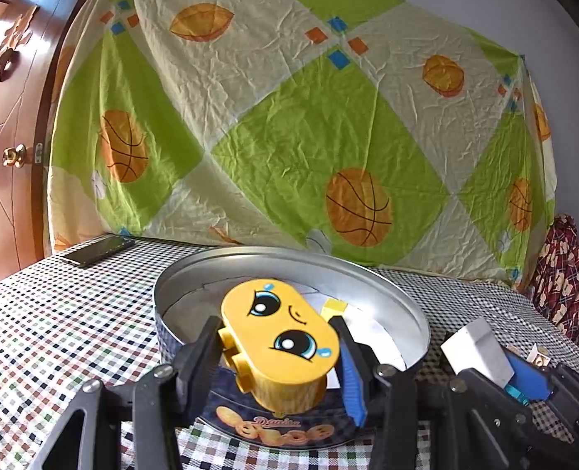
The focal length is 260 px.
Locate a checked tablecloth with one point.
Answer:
(33, 347)

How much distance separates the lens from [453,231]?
0.538 metres

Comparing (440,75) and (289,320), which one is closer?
(289,320)

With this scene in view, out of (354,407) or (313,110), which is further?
(313,110)

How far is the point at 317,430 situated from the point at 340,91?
1.750 ft

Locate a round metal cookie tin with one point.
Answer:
[415, 318]

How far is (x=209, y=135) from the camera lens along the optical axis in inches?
18.23

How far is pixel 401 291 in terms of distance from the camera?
27.7cm

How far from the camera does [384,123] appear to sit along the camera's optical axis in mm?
469

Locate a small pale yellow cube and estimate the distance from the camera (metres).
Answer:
(334, 307), 0.279 metres

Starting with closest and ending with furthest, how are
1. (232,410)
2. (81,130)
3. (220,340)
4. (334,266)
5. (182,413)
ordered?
1. (182,413)
2. (220,340)
3. (232,410)
4. (334,266)
5. (81,130)

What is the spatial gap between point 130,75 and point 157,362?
0.571m

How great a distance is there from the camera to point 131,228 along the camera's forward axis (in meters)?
0.480

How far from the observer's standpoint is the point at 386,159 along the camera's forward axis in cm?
48.8

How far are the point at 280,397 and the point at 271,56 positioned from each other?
1.788 feet

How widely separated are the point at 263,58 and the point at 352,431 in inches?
22.82

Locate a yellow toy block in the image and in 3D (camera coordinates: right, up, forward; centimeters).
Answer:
[280,339], at (-0.3, -4.2, 9.5)

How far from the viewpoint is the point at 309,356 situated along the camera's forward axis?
89 mm

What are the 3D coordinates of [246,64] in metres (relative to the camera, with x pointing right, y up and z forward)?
(-0.079, 0.344, 0.422)

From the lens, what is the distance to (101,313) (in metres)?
0.227

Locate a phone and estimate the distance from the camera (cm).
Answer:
(96,251), 37.5 cm

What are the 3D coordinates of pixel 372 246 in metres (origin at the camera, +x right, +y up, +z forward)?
(0.183, -0.023, 0.540)
